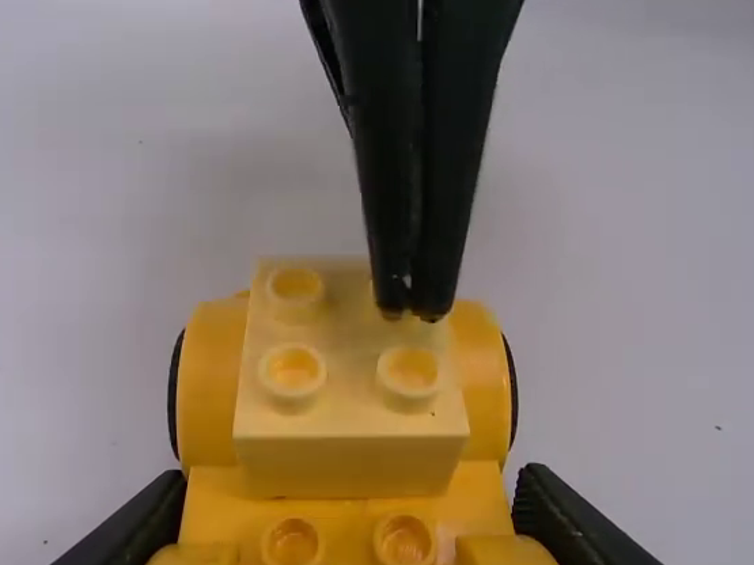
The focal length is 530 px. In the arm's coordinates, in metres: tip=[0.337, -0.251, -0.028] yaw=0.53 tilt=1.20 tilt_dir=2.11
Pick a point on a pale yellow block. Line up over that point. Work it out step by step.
Pale yellow block: pixel (348, 444)
Where the gripper would land: (354, 499)
Offset right in the picture ≈ 0.001 m
Offset up in the picture ≈ -0.005 m (as if seen from straight overhead; perspective puts the point's pixel above the landing spot)
Picture right, in the arm's axes = (cos(yaw), sin(yaw)) = (cos(0.53), sin(0.53)) = (0.863, 0.506)
Picture up, in the arm's axes = (-sin(yaw), cos(yaw)) = (-0.506, 0.863)
Move = offset right * picture right + offset up * picture up = 0.001 * (0.863, 0.506) + (-0.005) * (-0.506, 0.863) = (0.003, -0.004) m
New position = tip + move = (0.337, -0.251) + (0.003, -0.004) = (0.340, -0.255) m
Length of the move = sqrt(0.003^2 + (-0.004)^2) = 0.005 m
Lined up before the move (within 0.02 m)? 0.005 < 0.02, so yes
